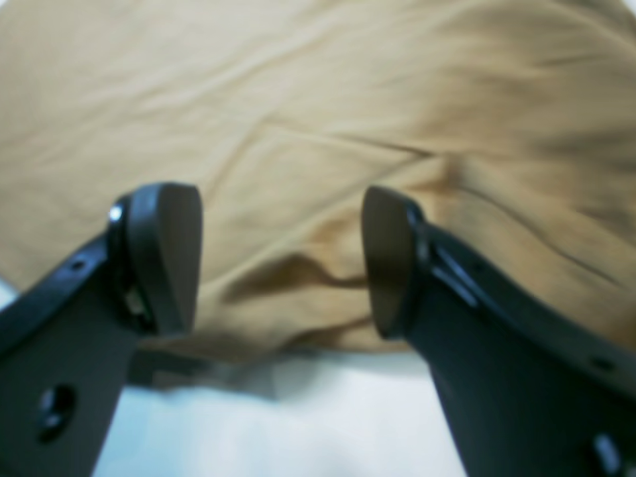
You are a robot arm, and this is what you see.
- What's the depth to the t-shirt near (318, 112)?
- The t-shirt near (318, 112) lies at roughly 0.266 m from the camera.
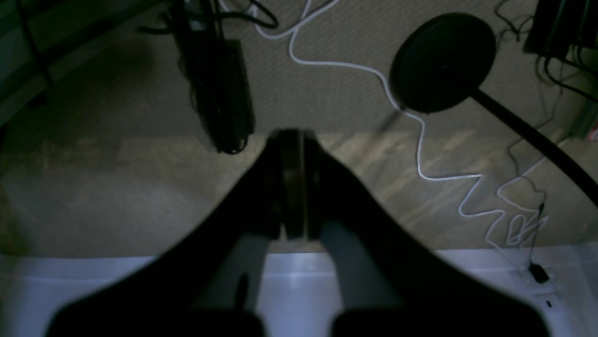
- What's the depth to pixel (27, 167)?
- Pixel (27, 167) lies at roughly 0.741 m from the camera.
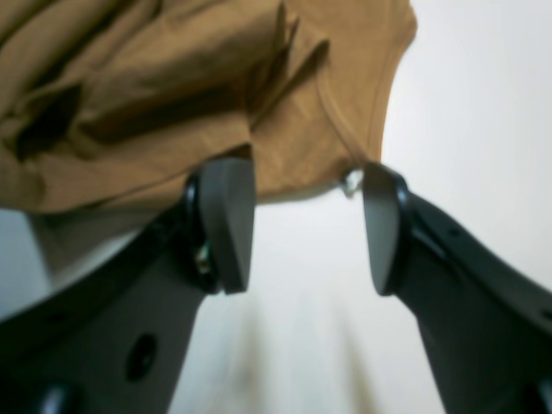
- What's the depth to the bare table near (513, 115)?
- The bare table near (513, 115) lies at roughly 0.208 m from the camera.
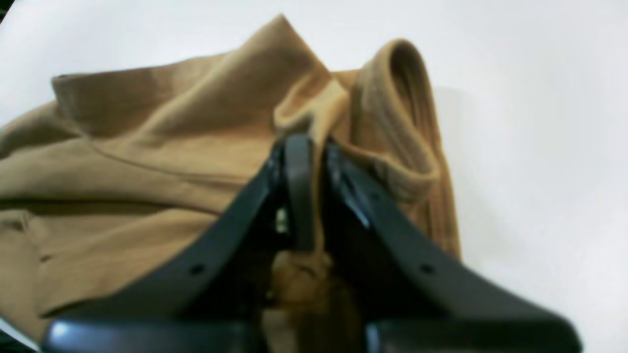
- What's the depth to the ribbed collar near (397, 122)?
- The ribbed collar near (397, 122) lies at roughly 0.108 m from the camera.
